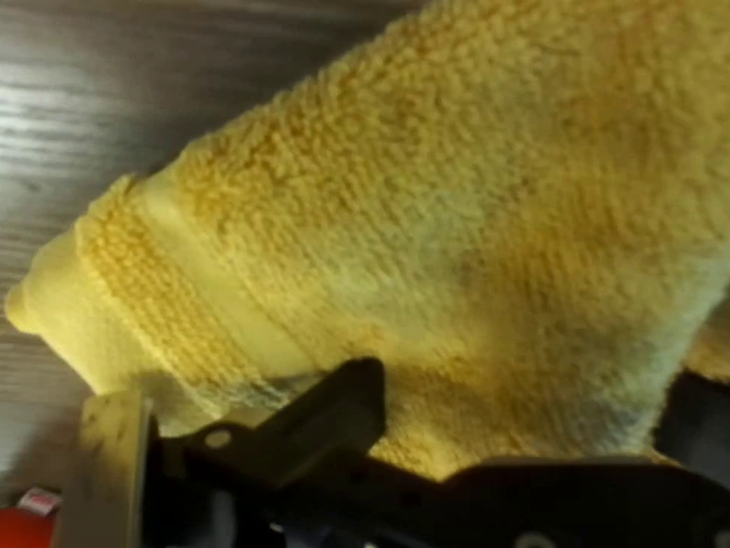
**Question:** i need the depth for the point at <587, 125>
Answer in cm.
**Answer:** It's about 10.0 cm away.

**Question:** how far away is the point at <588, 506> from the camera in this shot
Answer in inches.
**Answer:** I'd estimate 3.1 in.

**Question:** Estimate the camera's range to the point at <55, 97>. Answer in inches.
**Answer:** Somewhere near 4.8 in.

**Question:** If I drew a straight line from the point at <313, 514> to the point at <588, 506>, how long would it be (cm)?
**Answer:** I get 4.0 cm.

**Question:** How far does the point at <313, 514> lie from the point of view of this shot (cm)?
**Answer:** I'd say 8.2 cm.

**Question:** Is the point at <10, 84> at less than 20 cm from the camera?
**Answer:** yes

